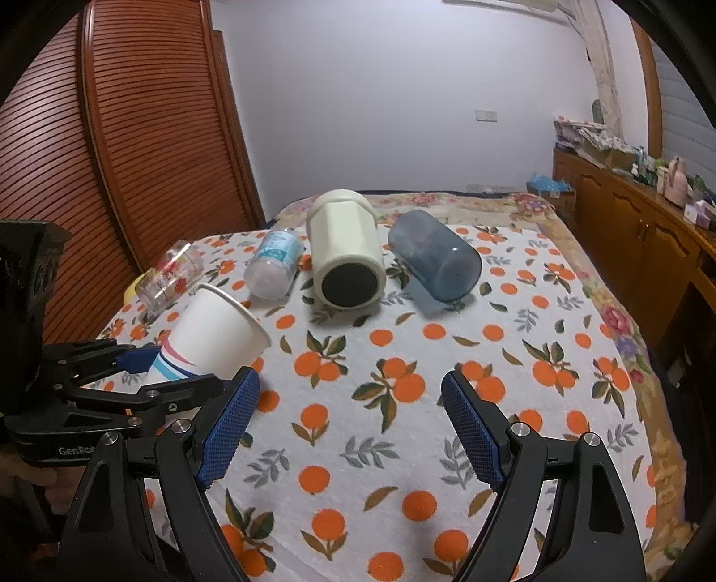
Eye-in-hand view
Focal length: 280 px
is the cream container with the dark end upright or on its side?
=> on its side
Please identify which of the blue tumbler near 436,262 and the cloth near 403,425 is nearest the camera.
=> the cloth
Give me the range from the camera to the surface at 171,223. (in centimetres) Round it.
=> approximately 84 centimeters
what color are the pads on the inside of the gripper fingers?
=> The pads are blue.
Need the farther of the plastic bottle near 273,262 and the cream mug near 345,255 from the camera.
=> the plastic bottle
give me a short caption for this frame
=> Gripper view of several cups and bottles on a table with an orange-fruit print cloth.
